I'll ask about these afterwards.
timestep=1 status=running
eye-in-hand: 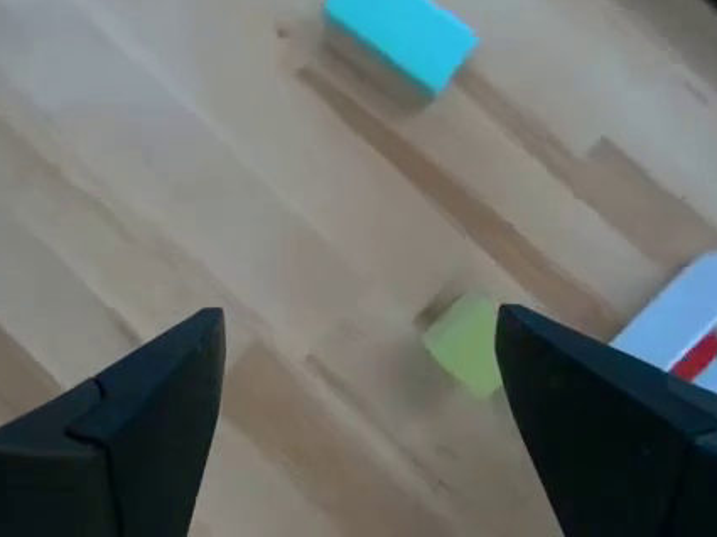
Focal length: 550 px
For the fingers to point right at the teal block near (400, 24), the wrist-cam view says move up.
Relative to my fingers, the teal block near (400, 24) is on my right.
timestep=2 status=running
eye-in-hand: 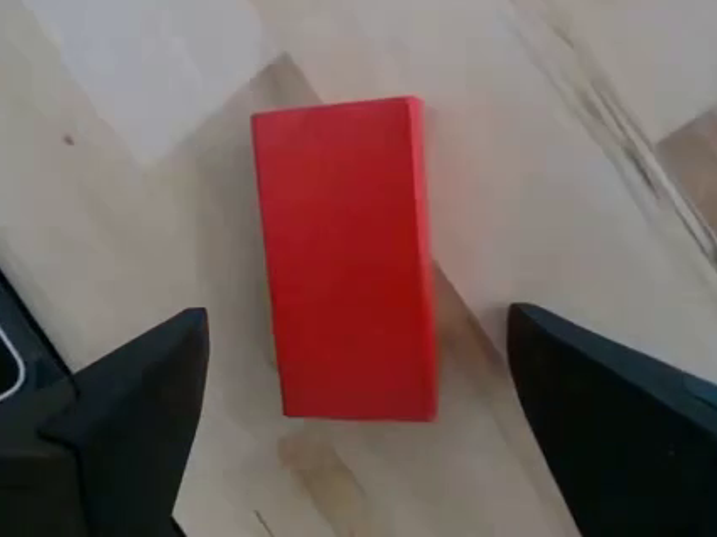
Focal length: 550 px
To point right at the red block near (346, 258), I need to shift 0.2 inches left and 0.6 inches up.
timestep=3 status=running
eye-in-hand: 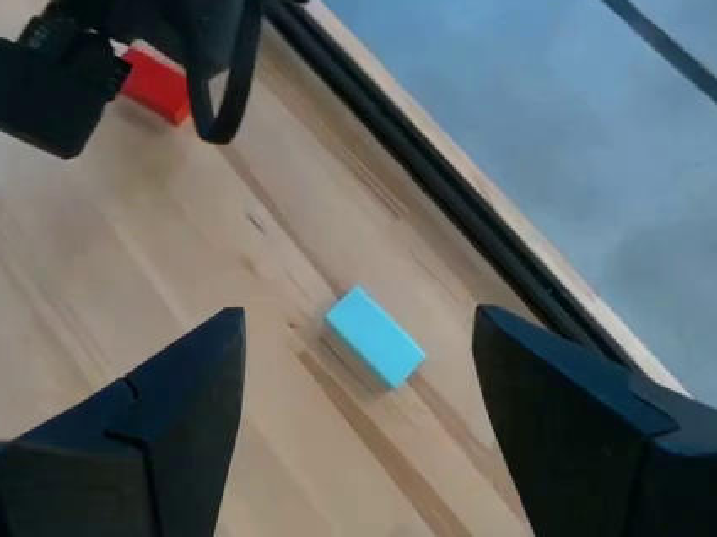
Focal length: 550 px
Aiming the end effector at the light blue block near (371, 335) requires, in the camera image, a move down.
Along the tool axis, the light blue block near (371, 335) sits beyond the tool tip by 7.7 inches.
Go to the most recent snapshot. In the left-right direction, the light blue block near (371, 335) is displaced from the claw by 0.9 inches right.
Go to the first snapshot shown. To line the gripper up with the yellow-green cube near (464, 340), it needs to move 1.9 inches right.
